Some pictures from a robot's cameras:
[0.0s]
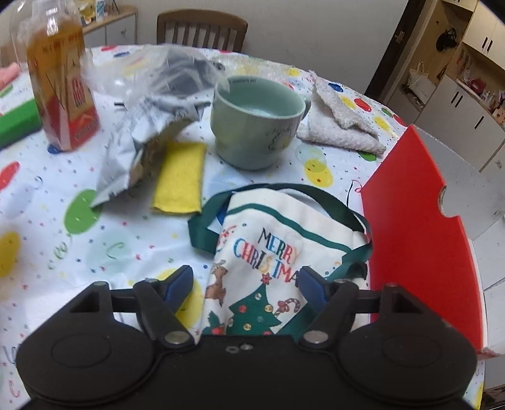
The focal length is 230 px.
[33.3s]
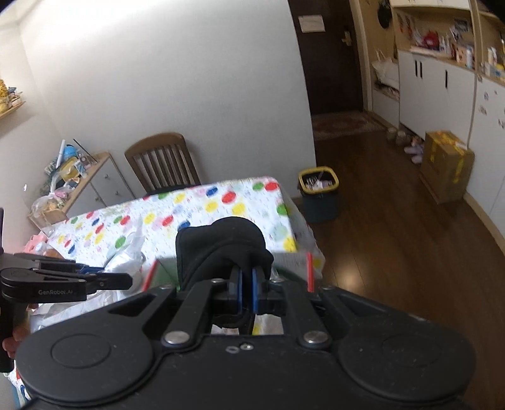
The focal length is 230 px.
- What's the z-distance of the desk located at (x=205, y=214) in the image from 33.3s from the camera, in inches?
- I'd say 25.3 inches.
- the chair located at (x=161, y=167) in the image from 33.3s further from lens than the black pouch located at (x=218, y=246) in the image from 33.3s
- Yes.
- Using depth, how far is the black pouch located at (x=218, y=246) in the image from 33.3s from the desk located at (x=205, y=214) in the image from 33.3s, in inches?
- Approximately 20.1 inches.
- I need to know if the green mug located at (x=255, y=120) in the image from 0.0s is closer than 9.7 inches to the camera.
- Yes.
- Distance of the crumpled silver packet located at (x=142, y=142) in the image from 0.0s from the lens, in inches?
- 5.9 inches from the camera.
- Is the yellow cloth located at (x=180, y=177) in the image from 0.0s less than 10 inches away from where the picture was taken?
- Yes.
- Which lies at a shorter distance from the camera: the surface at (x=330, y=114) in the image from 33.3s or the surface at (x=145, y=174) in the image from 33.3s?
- The surface at (x=145, y=174) in the image from 33.3s is closest.
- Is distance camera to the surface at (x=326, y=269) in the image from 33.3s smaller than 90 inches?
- Yes.
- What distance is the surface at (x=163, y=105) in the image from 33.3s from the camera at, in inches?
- It's roughly 46.5 inches from the lens.
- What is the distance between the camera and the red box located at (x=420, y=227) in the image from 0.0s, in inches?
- The depth is 5.8 inches.
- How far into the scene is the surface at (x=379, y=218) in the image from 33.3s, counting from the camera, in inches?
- The depth is 55.1 inches.
